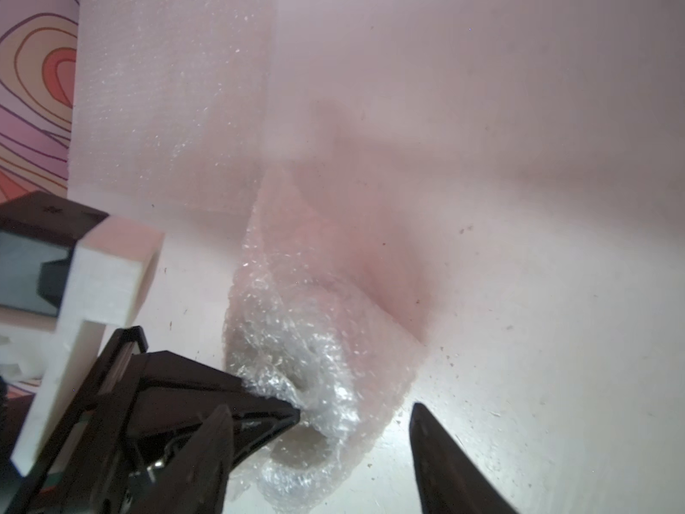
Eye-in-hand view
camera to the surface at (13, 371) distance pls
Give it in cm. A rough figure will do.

10 cm

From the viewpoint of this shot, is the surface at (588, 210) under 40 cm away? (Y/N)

Y

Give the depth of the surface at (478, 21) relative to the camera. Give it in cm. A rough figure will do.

20 cm

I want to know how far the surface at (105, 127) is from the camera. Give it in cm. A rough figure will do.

41 cm

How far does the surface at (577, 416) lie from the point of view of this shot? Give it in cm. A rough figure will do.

17 cm

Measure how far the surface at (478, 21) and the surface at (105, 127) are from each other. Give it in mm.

493 mm

